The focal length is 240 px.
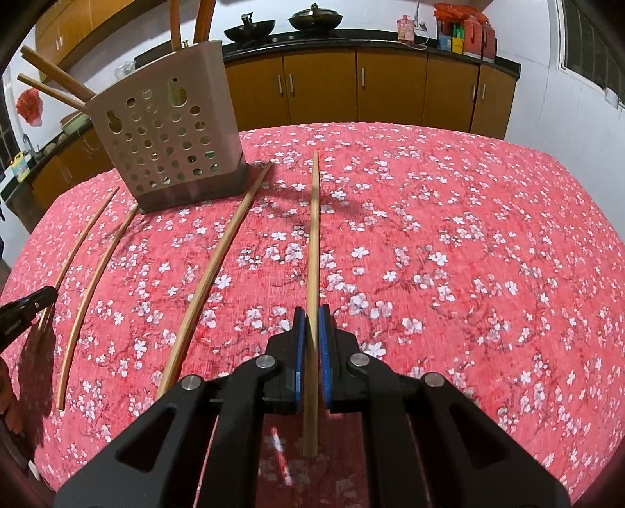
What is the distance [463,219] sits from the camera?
17.3 cm

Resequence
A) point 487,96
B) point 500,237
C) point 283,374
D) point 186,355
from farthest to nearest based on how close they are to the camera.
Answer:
point 487,96
point 500,237
point 186,355
point 283,374

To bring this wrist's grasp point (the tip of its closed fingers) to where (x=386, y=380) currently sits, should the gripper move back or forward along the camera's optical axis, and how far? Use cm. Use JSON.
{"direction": "back", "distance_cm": 6.6}

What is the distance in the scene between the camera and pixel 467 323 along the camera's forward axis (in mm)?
116

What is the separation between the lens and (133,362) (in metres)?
0.113

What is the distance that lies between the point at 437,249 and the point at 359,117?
131.7 cm

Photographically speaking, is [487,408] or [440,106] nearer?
[487,408]

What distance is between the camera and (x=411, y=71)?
0.963 m

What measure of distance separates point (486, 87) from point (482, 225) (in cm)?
162.0

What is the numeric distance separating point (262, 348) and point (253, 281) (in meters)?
0.045

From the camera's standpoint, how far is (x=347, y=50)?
89.9cm

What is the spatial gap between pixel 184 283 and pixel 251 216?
0.076m

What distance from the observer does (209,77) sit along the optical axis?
130 millimetres

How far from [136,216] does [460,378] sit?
321mm

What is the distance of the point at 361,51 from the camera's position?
35.37 inches

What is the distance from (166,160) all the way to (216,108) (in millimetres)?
69

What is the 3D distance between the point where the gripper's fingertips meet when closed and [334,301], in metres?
0.017

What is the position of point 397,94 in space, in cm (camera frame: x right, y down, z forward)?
(48.2, -89.6, 108.4)

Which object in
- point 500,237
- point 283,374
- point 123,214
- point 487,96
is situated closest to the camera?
point 283,374

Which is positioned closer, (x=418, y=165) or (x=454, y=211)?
(x=454, y=211)

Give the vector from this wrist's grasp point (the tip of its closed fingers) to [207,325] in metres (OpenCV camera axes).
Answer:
(-0.064, 0.007, 0.002)

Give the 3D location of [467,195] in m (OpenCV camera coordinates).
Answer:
(0.152, -0.057, 0.196)

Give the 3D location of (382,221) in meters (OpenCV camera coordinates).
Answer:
(0.053, -0.024, 0.176)

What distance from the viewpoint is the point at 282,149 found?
27.0 cm

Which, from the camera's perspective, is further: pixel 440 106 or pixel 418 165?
pixel 440 106

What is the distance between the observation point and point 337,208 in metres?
0.191

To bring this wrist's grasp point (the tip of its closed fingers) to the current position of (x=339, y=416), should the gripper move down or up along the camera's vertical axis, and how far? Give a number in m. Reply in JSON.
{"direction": "down", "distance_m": 0.041}
